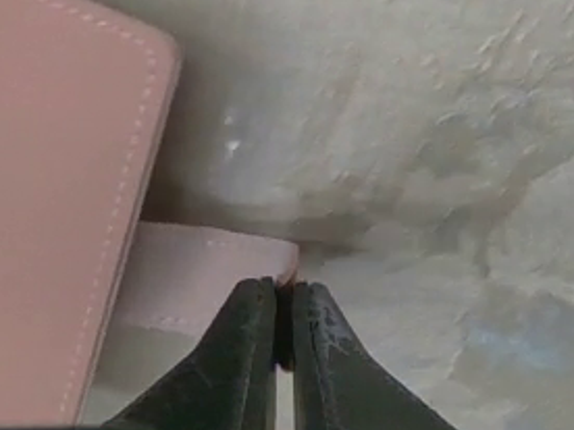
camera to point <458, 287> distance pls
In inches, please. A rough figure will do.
about 7 in
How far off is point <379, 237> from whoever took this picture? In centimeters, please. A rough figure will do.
about 18 cm
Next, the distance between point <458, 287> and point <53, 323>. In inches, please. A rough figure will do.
about 3 in
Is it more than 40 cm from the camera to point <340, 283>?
no
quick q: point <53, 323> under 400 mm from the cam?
yes
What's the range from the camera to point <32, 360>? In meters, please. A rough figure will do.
about 0.18 m
